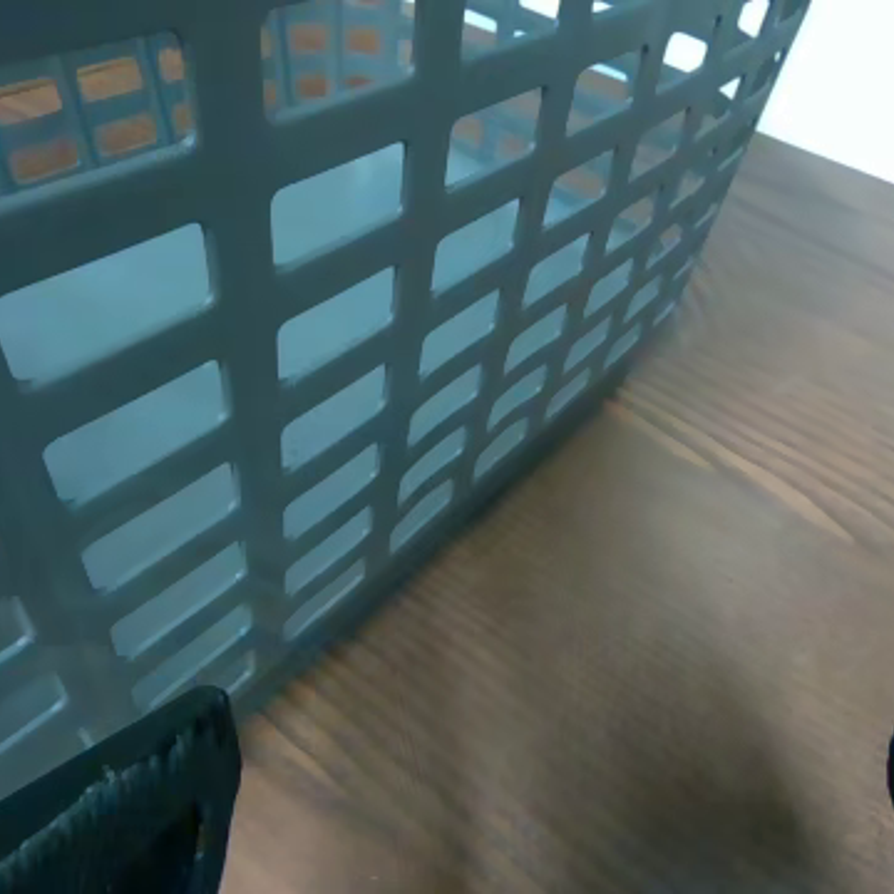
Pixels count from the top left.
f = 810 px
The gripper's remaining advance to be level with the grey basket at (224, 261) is 4 centimetres.
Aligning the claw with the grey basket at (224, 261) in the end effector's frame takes 4 centimetres left and 5 centimetres up.
